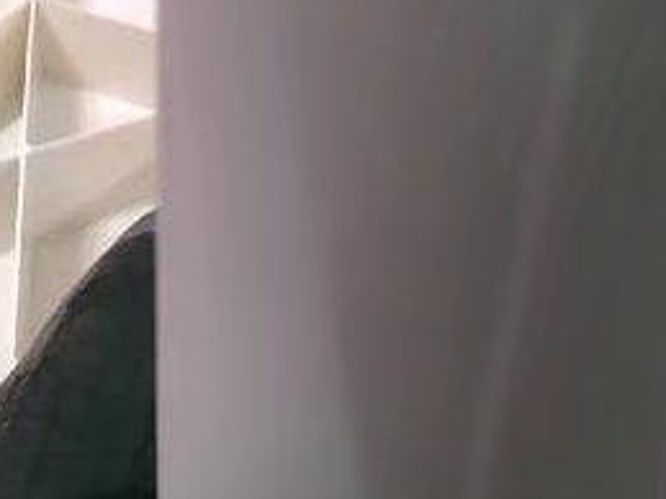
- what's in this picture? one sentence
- A close-up of a smooth grey panel-like surface blocking most of the view, with a dark rounded object and cream-coloured compartments or lattice visible along the left edge.
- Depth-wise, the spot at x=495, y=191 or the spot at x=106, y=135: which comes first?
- the spot at x=495, y=191
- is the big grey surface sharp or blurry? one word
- Blurry
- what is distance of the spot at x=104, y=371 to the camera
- 2.7 inches
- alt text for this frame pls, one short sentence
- A blurry grey surface fills most of the view, with a dark curved shape and a pale grid-like structure at the left.
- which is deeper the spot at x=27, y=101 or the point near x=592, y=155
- the spot at x=27, y=101
